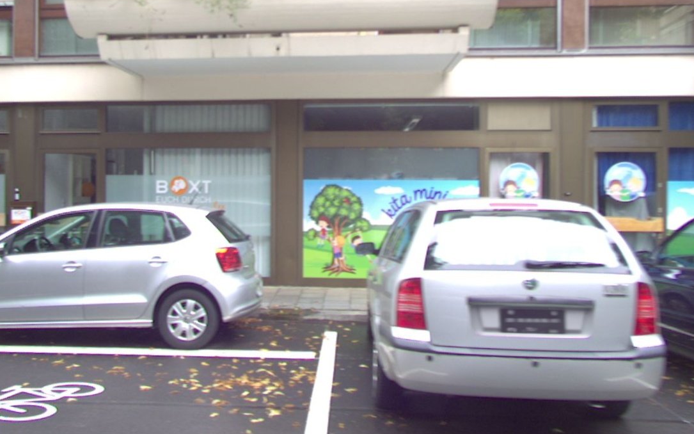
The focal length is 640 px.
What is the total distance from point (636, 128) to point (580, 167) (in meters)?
0.94

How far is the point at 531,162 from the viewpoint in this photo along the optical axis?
32.4ft

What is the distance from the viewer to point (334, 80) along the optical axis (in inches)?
372

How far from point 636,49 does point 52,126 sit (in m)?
9.12

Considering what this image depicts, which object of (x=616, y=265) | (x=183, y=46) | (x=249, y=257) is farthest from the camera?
(x=183, y=46)

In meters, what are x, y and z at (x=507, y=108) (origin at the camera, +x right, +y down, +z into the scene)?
(2.37, -1.58, 9.68)

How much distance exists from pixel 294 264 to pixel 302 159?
5.06 feet

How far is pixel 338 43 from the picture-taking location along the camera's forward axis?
804 centimetres

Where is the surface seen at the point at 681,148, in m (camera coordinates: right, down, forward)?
(4.82, -0.97, 9.67)

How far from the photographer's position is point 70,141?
9.60m

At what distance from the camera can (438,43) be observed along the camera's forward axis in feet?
26.4

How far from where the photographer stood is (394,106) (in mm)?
9896

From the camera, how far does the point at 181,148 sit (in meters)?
9.62

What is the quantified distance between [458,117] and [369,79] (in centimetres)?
305

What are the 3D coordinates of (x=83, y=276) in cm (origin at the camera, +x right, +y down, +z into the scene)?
(-258, 56, 607)

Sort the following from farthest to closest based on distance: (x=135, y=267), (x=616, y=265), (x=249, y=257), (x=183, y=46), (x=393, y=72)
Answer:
(x=393, y=72) → (x=183, y=46) → (x=249, y=257) → (x=135, y=267) → (x=616, y=265)

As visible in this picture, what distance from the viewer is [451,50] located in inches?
317

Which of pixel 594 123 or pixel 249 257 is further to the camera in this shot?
pixel 594 123

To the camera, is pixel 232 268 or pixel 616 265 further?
pixel 232 268

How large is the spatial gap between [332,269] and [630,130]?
4730mm

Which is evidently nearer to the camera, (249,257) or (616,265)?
(616,265)

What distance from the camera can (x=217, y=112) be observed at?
9.76 m

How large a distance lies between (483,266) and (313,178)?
5411 millimetres
